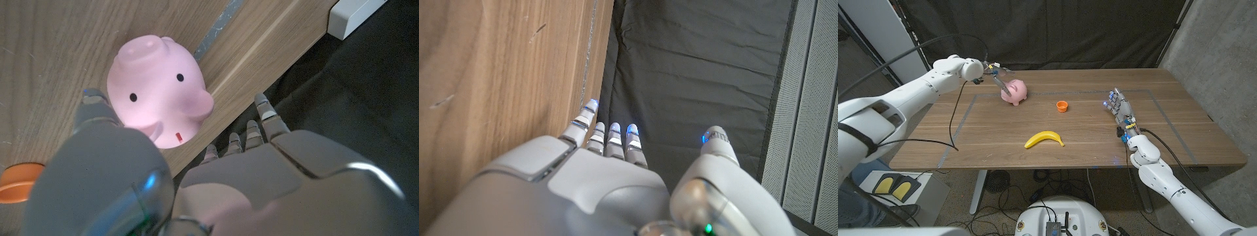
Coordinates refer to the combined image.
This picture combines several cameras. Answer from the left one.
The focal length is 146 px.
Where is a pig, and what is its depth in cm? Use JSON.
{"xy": [156, 84], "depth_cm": 14.3}
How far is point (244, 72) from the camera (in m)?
0.336
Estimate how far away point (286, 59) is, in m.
0.378
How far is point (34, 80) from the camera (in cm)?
17.2
